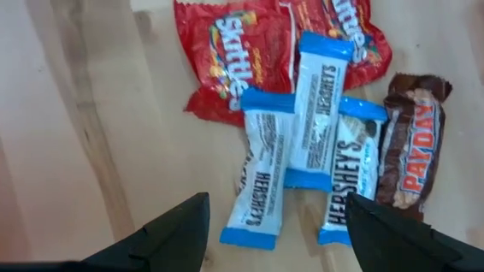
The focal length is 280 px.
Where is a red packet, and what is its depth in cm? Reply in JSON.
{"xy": [237, 34], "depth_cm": 15.9}
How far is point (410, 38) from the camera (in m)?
0.190
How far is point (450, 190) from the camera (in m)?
0.190
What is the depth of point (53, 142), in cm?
15.9
